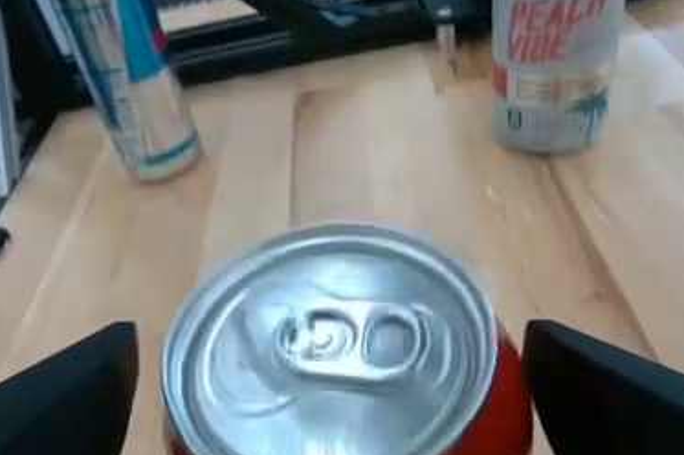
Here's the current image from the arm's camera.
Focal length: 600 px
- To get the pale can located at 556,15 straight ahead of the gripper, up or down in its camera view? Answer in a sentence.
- It's up.
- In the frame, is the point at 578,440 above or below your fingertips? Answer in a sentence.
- The point at 578,440 appears below the fingertips in the frame.
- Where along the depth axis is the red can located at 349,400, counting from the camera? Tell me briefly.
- Somewhere near 9.0 centimetres.
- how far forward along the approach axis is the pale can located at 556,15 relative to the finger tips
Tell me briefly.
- Roughly 18.0 centimetres.
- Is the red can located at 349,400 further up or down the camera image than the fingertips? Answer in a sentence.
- In the camera image, the red can located at 349,400 appears further down.
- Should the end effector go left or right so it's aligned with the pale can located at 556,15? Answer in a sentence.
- It's right for the pale can located at 556,15.
